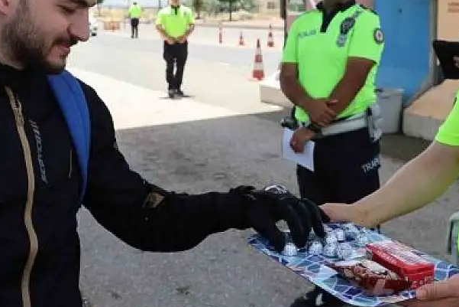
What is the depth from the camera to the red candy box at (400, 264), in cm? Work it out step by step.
Edge pixels: (375, 242), (430, 283)
Real span across the line of sight ~ 16.0 cm
Span in the image = sqrt((430 - 375)**2 + (283 - 242)**2) = 69 px
Focal length ~ 690 px
Distance = focal length * real span / span in the image = 690 * 16.0 / 69 = 160.0 cm
